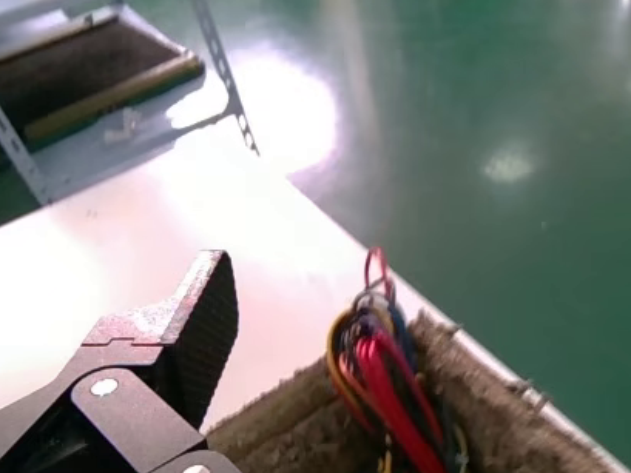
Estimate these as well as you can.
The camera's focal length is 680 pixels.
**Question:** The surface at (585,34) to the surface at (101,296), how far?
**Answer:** Estimated: 2.29 m.

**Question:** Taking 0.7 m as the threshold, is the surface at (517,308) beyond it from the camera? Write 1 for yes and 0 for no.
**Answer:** 1

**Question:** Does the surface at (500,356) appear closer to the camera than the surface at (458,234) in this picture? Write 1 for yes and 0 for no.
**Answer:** 1

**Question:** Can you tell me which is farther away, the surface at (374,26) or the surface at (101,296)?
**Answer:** It's the surface at (374,26).

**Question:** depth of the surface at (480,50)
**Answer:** Roughly 2.57 m from the viewpoint.

